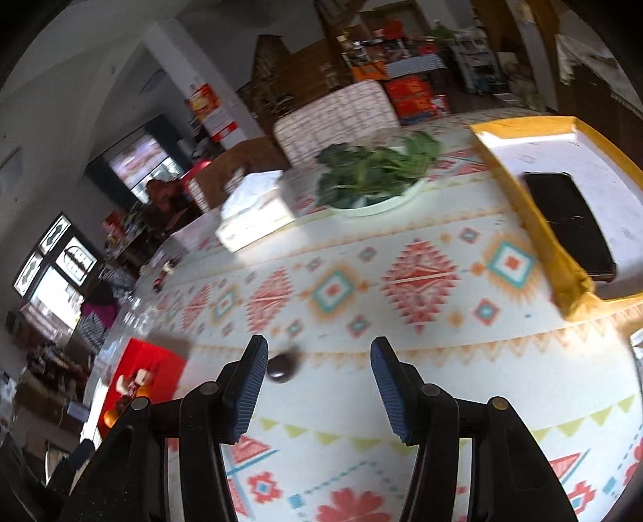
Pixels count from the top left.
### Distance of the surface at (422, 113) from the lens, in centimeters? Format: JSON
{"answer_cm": 161}

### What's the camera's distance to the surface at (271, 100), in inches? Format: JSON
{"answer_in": 119}

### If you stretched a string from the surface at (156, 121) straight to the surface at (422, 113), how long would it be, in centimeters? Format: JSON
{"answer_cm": 696}

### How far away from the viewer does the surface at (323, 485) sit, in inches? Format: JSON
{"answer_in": 5}

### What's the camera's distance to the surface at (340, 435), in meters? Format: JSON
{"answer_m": 0.16}

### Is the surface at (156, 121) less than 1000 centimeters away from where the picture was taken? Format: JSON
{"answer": true}

